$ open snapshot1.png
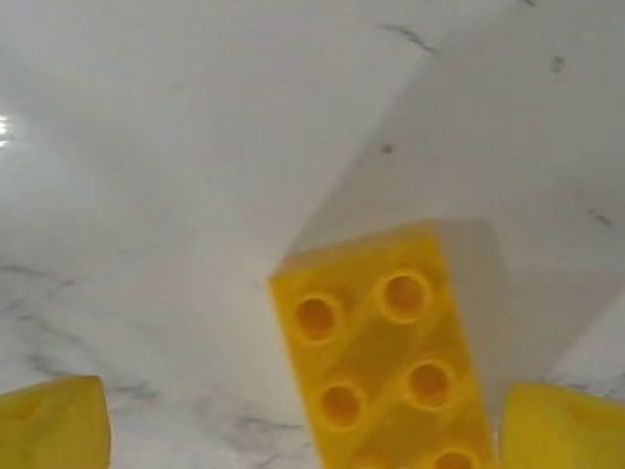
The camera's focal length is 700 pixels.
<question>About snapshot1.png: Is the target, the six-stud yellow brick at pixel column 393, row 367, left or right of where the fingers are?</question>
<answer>Right</answer>
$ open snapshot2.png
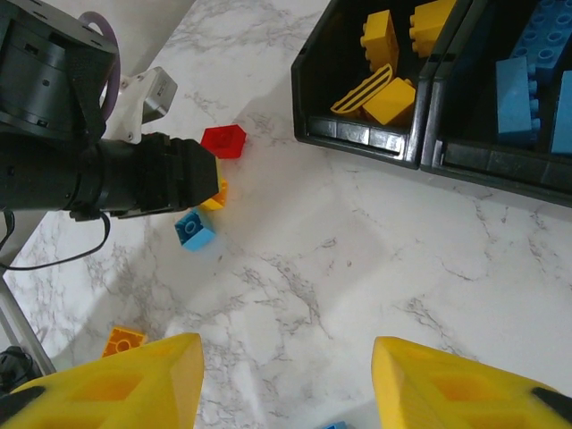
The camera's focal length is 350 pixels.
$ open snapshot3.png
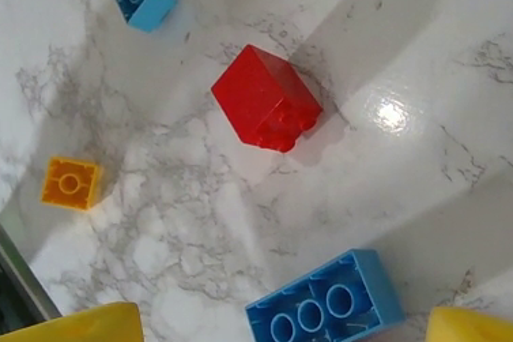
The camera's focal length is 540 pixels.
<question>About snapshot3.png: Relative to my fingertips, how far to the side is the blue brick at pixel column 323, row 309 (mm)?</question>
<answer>15 millimetres right</answer>
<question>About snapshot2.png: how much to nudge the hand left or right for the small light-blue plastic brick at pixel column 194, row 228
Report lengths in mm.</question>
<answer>96 millimetres left</answer>
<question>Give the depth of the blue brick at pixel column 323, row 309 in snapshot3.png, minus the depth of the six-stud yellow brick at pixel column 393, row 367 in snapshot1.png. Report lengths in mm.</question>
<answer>95 millimetres</answer>
